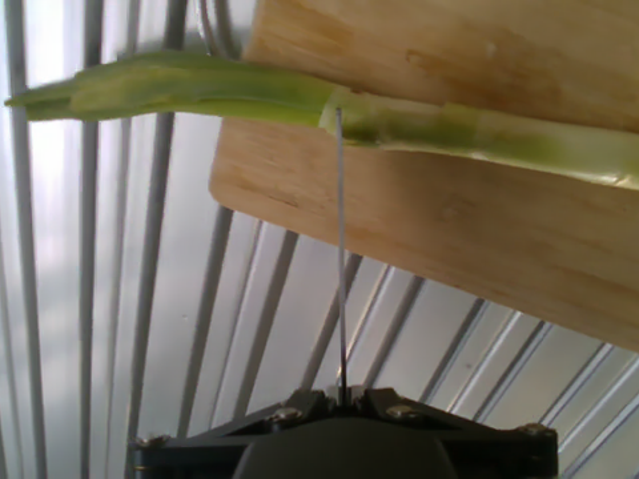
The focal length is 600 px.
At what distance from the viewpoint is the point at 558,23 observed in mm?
233

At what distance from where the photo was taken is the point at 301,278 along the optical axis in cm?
35.6

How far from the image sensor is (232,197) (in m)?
0.32

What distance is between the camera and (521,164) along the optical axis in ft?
0.85

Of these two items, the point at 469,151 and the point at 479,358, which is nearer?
the point at 469,151

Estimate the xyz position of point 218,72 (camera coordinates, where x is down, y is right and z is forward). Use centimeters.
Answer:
(-7.2, -4.3, 26.2)

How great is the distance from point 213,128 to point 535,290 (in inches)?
7.43

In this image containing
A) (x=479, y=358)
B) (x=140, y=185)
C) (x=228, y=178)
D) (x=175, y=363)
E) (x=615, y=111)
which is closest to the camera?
(x=615, y=111)

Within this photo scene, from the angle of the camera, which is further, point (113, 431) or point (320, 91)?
point (113, 431)

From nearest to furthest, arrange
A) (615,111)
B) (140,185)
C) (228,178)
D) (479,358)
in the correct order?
(615,111) < (228,178) < (140,185) < (479,358)

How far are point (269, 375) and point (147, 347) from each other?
86 millimetres

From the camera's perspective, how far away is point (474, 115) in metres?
0.25

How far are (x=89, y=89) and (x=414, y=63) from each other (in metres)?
0.14

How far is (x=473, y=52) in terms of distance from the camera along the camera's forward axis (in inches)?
9.74

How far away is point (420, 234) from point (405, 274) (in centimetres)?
3.8

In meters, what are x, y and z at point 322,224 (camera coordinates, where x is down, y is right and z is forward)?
(-0.008, 0.002, 0.315)

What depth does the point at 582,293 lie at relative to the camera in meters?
0.31

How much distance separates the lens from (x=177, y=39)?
283mm

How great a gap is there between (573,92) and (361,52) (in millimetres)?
91

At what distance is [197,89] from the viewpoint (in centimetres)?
26.4

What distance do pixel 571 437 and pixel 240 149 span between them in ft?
0.93

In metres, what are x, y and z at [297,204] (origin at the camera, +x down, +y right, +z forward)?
(-0.018, -0.011, 0.311)

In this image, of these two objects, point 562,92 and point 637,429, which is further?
point 637,429
